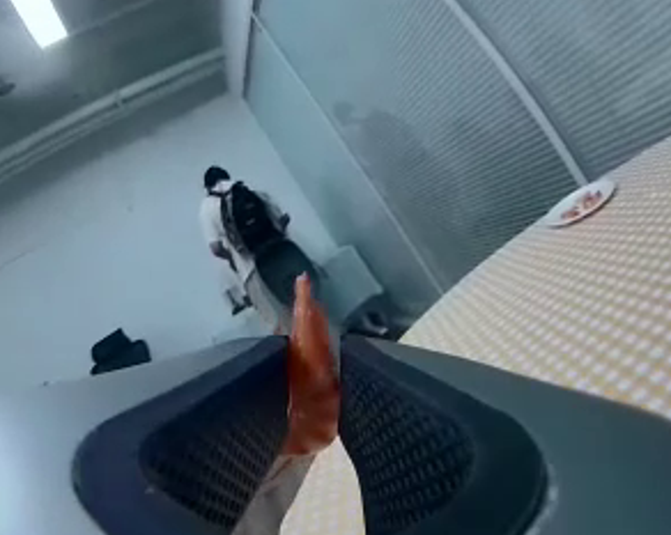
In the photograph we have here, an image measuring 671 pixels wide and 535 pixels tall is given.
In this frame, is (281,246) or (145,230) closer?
(281,246)

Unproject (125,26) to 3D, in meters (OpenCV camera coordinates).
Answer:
(-1.780, -1.922, 2.131)

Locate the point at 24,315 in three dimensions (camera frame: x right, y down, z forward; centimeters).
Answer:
(-253.8, 56.1, 235.9)

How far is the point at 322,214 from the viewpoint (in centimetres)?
279.0

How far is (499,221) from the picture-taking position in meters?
1.290

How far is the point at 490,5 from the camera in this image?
29.35 inches

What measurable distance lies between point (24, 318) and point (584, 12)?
3.785m

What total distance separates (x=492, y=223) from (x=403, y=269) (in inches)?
36.01

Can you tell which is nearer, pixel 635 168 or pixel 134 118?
pixel 635 168

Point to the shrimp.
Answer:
(306, 375)

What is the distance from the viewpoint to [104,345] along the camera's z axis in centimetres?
235.1

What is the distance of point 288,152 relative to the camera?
2.618m

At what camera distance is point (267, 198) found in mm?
2383

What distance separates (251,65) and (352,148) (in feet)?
3.805

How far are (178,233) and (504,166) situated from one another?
8.153 ft

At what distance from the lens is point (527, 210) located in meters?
1.150

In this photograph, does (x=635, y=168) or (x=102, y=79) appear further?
(x=102, y=79)

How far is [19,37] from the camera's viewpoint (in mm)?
1673
